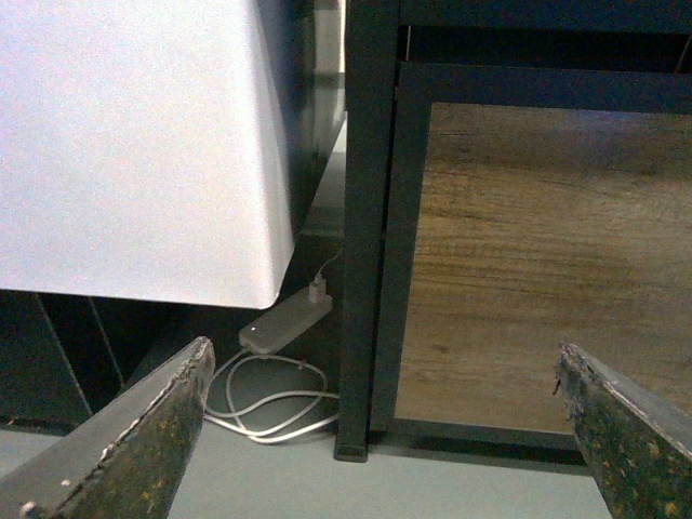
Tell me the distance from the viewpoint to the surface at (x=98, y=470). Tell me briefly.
The surface at (x=98, y=470) sits about 2.5 in away.
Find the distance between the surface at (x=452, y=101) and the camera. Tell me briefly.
Depth: 13.3 in.
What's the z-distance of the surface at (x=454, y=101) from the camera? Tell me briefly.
The surface at (x=454, y=101) sits about 13.3 in away.
